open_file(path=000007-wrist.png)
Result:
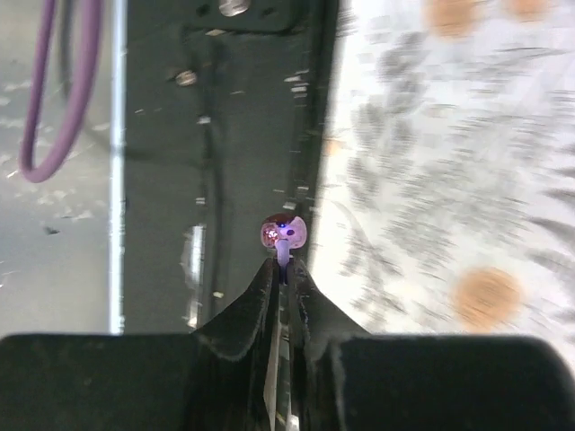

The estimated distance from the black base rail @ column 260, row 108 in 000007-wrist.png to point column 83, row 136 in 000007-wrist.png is 128 millimetres.
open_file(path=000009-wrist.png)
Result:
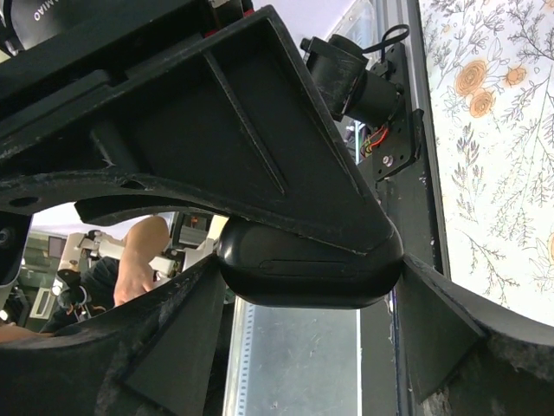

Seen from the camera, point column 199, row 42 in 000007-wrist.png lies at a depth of 245 millimetres.
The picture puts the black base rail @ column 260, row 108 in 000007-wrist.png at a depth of 248 millimetres.
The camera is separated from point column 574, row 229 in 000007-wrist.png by 233 millimetres.
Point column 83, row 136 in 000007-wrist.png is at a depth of 269 millimetres.
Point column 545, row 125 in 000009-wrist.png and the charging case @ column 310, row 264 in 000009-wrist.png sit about 286 millimetres from each other.
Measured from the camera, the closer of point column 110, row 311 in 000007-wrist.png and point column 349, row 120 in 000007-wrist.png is point column 349, row 120 in 000007-wrist.png.
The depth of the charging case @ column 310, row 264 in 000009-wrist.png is 124 millimetres.
